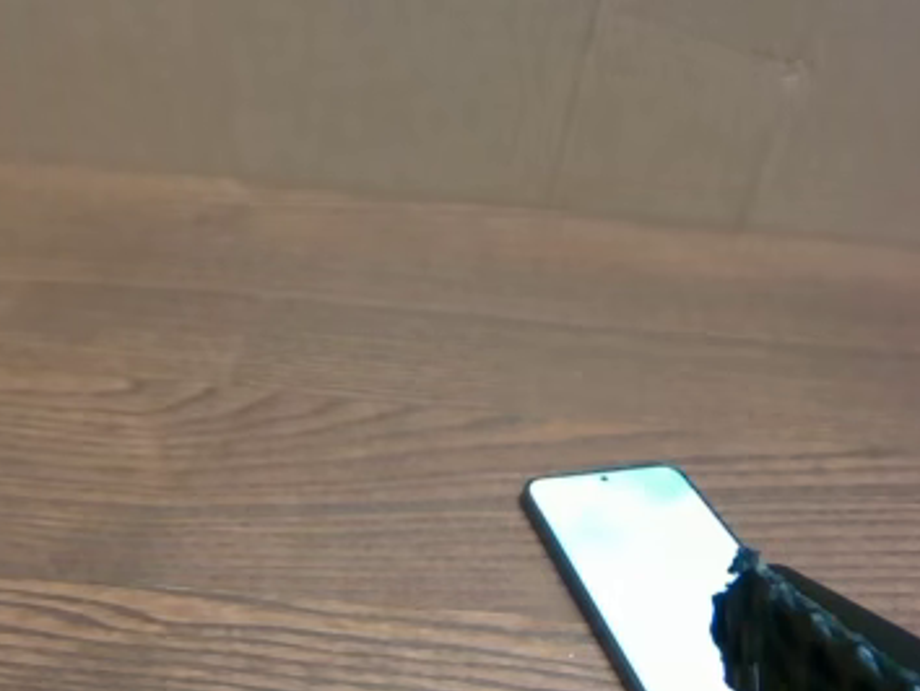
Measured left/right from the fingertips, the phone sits 12 centimeters right.
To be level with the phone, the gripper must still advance 18 centimeters.
